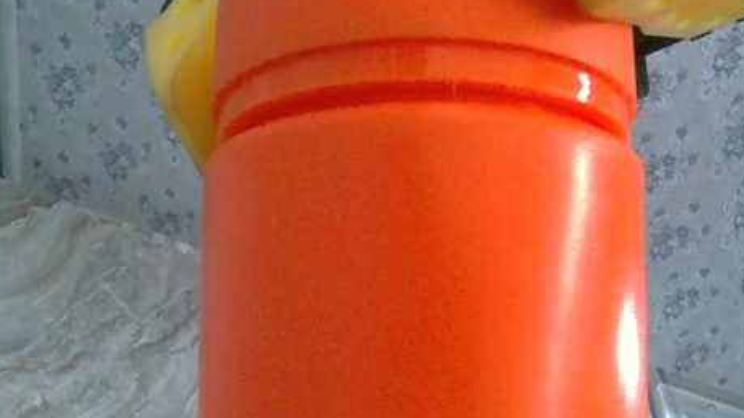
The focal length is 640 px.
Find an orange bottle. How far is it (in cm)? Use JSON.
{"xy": [419, 391], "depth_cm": 5.3}
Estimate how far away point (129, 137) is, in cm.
65.9
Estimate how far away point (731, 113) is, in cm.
59.9
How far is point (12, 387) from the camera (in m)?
0.476
